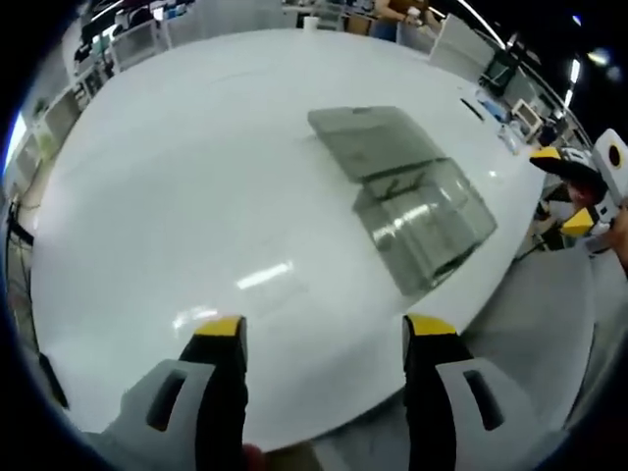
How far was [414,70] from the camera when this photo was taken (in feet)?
1.882

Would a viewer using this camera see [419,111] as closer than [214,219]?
No

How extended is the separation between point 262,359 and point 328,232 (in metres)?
0.135

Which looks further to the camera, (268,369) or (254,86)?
(254,86)

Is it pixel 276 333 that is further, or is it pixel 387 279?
pixel 387 279

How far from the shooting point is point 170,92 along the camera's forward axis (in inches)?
11.07

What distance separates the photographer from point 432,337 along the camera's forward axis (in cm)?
7.5

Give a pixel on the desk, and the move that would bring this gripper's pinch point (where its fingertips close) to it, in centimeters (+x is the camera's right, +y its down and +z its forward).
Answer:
(177, 186), offset (-16.7, -9.8, 7.1)

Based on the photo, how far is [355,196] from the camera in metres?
0.231

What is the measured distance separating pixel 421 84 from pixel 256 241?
0.664 metres

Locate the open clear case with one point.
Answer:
(417,211)

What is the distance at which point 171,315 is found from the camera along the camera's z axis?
0.140 metres

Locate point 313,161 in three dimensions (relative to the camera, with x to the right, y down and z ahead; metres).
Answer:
(-0.012, -0.080, 0.244)

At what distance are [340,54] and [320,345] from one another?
0.718 metres

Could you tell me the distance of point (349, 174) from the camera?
0.198 metres

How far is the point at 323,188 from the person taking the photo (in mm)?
228

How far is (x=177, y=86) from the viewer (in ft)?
0.963

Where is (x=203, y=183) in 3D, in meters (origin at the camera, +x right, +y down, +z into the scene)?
(-0.135, -0.049, 0.203)

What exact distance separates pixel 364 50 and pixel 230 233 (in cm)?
81.5
